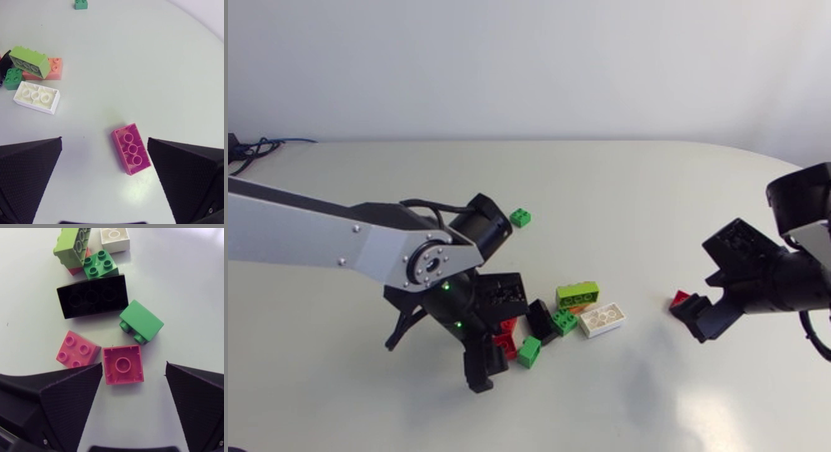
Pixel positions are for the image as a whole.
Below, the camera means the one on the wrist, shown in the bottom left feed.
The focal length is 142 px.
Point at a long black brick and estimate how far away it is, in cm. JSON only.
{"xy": [93, 295], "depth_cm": 12.0}
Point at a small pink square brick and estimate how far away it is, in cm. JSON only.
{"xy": [122, 363], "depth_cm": 11.6}
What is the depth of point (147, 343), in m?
0.137
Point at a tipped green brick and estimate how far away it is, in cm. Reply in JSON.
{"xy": [140, 321], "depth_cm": 10.9}
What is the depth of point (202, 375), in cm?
7.1
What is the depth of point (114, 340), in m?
0.138
